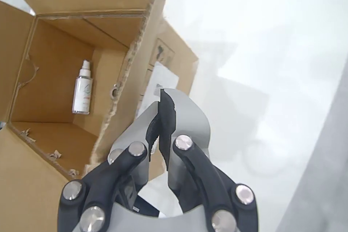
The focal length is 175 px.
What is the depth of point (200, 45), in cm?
33.7
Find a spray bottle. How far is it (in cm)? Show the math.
Location: (84, 88)
Endpoints: (80, 113), (86, 60)
Apparent size = √((86 − 80)² + (113 − 60)²) = 53 px
True size ≈ 13.7 cm
Depth = focal length × true size / apparent size = 175 × 13.7 / 53 = 45.2 cm
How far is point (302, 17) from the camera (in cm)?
25.8
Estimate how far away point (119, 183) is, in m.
0.072
